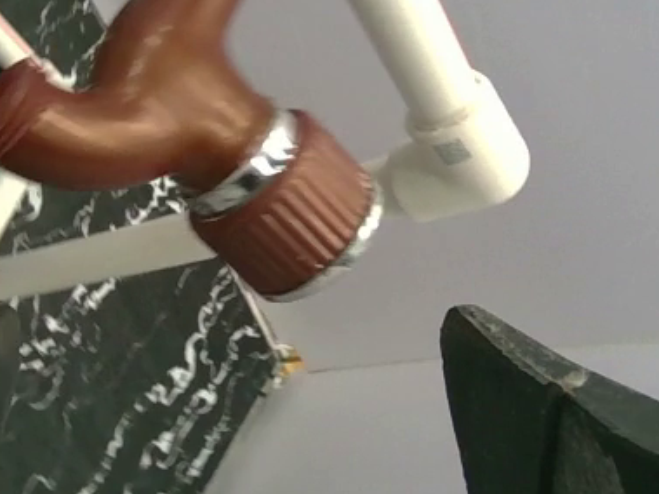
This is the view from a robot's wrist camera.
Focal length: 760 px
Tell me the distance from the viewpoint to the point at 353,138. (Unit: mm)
698
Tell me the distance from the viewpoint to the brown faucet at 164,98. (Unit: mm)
138
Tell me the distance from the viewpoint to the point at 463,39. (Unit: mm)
621
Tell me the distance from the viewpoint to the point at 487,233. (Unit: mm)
712
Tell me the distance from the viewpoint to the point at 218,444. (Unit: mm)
724
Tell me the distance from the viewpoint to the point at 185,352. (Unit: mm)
704
